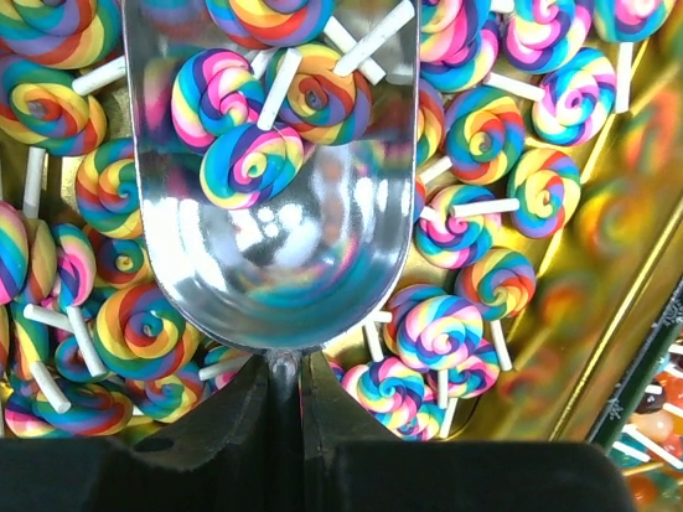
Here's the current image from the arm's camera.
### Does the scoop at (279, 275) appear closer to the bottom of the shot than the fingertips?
no

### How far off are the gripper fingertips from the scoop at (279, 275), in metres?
0.034 m

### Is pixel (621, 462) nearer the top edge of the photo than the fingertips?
no

